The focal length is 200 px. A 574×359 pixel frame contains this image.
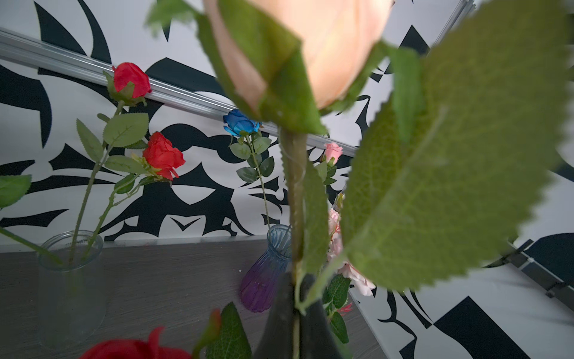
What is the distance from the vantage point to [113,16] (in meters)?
0.34

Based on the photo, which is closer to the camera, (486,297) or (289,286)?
(289,286)

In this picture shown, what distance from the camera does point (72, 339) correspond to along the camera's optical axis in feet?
1.21

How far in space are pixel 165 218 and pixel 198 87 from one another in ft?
1.22

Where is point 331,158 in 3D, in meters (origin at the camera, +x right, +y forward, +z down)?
(0.099, 0.529, -0.034)

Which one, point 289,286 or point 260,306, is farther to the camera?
point 260,306

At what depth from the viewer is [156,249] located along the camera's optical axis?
0.56 metres

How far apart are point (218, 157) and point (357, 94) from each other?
554 millimetres

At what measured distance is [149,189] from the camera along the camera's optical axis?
52.6 centimetres

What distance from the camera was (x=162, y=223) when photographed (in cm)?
59.1

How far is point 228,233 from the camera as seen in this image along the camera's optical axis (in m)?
0.73

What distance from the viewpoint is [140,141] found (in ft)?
1.13

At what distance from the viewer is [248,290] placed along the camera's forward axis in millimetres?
540

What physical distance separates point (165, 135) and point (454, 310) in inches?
34.48

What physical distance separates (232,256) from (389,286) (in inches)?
26.32

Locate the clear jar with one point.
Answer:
[71,280]

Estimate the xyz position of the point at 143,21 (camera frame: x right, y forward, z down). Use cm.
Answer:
(-26.7, 35.4, -24.8)
